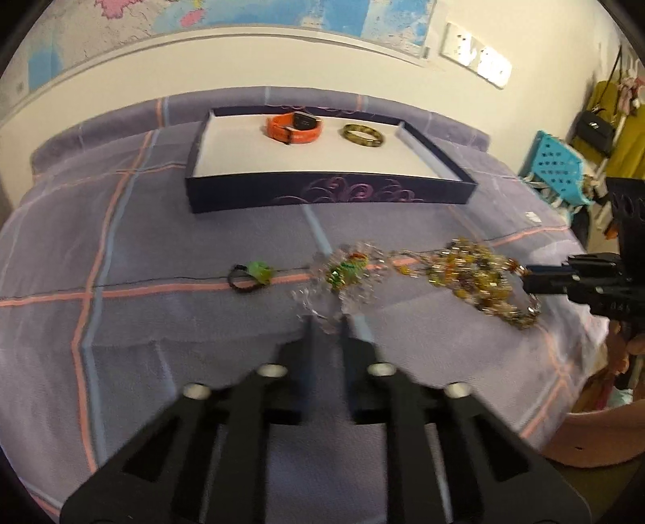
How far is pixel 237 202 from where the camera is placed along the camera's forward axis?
0.18 metres

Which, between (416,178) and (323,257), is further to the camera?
(416,178)

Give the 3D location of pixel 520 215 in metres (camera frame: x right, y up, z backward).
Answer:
(0.299, 0.068, -0.288)

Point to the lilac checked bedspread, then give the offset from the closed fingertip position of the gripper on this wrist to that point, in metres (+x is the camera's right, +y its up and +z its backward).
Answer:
(161, 225), offset (-0.122, 0.060, -0.025)

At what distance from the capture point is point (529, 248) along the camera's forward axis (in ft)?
0.76

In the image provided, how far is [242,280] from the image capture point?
0.14 metres

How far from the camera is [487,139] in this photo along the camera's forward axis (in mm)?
510

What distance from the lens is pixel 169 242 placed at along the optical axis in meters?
0.15

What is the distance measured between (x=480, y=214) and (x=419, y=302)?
0.18 m

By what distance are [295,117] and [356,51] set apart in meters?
0.19

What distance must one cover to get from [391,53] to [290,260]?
434 mm

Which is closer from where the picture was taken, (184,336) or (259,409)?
(259,409)

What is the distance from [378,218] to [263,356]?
0.473ft

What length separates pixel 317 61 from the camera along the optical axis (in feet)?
1.02

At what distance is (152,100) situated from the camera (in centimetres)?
25.5

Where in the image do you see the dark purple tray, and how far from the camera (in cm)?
(331,193), 19.8 cm

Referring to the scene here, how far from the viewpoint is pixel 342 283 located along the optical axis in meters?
0.15

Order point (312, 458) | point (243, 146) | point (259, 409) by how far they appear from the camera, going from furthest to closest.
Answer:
point (243, 146) → point (312, 458) → point (259, 409)

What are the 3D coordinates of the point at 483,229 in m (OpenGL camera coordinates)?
(0.176, 0.034, -0.234)
